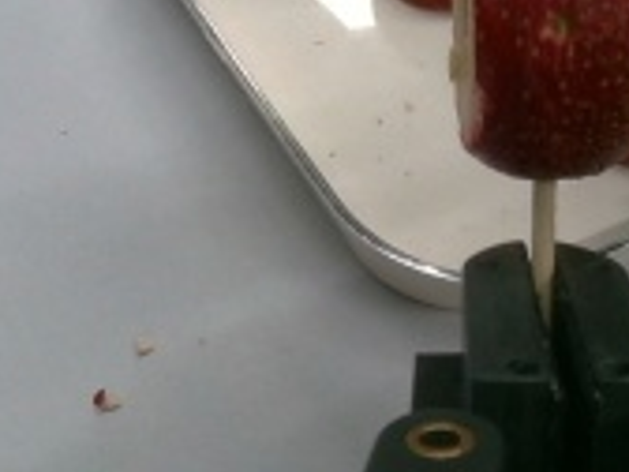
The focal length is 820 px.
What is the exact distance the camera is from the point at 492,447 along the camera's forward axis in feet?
0.20

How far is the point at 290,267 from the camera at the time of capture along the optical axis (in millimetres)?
155

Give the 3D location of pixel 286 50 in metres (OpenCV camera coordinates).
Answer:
(-0.006, -0.042, 0.190)

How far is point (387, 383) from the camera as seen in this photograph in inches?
5.51

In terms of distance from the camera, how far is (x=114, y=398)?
13.6 centimetres

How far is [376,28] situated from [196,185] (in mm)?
64

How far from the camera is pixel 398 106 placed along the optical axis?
182mm

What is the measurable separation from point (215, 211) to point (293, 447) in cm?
5.1

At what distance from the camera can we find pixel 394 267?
13.8 centimetres

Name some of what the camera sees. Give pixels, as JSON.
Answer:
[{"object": "thin wooden skewer", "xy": [541, 215]}]

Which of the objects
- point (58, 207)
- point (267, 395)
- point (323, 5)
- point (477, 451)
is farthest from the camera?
point (323, 5)

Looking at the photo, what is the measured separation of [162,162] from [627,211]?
0.318 feet

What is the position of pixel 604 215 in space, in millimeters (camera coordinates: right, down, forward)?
(62, -5, 166)

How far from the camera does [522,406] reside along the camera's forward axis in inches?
2.72

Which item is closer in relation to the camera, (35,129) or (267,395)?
(267,395)

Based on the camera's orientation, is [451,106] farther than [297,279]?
Yes

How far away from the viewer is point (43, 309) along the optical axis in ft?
0.48

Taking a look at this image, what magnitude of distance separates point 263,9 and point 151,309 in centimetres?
8.6
